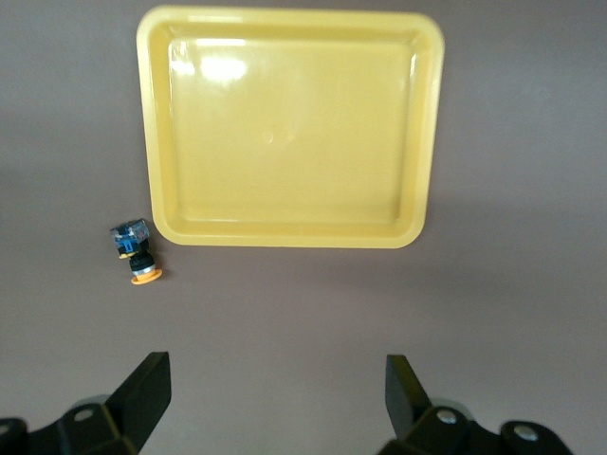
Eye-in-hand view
The yellow tray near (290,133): how far above or below the gripper axis, as the wrist camera sees it, in centimetres? No need to be exact. Answer in a sentence.
Answer:
In the gripper frame, the vertical correction needed to align with the yellow tray is 14cm up.
lateral delta fingertips to the yellow button
Report lengths in centimetres. No need to be exact. Answer in a sentence.
Answer:
The lateral offset of the yellow button from the gripper fingertips is 20cm to the left.
How far back from the lens is the yellow button, in centimetres? No need to be exact. Answer in a sentence.
Answer:
The yellow button is at a depth of 46cm.
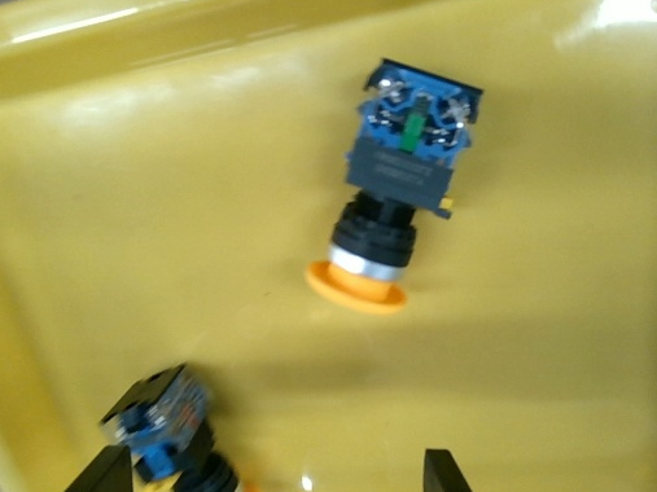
lateral delta fingertips to the yellow button near (176,452)
Report lengths in centimetres. No need to be exact. Answer in a sentence.
Answer:
The lateral offset of the yellow button near (176,452) from the gripper fingertips is 5cm to the left.
How far back from the lens is the yellow button near (176,452), in centimetres? No need to be exact. Answer in a sentence.
Answer:
The yellow button near (176,452) is at a depth of 21cm.
